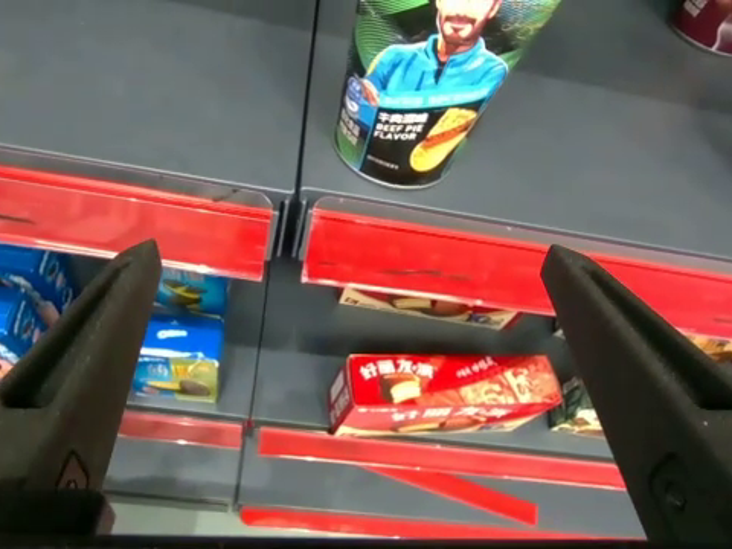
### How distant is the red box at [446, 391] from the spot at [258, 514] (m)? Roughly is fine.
approx. 0.50 metres

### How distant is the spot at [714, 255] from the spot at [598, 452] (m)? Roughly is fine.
approx. 0.47 metres

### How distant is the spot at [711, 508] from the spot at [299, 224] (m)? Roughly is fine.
approx. 0.20 metres

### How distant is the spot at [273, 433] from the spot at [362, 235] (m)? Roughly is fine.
approx. 0.40 metres

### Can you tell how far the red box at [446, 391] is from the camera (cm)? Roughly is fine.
approx. 53 centimetres

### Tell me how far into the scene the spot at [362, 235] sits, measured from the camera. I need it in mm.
approx. 249 millimetres

